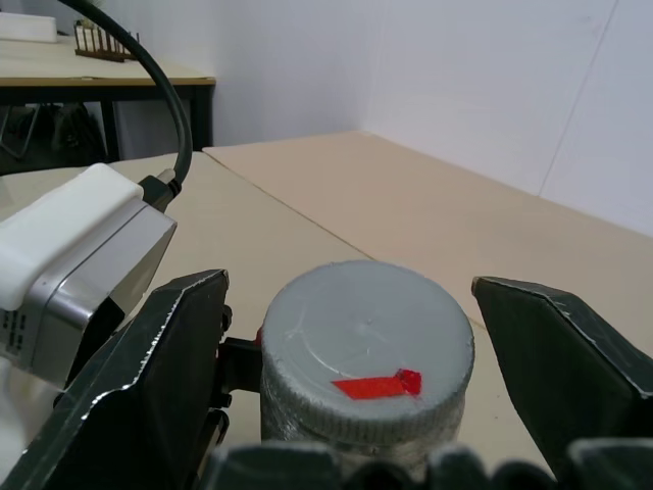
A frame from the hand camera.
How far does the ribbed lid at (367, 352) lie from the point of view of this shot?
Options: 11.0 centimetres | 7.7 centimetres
7.7 centimetres
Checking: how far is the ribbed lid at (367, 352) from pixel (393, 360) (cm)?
0.5 centimetres.
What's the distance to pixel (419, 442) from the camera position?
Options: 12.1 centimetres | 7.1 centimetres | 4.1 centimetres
7.1 centimetres
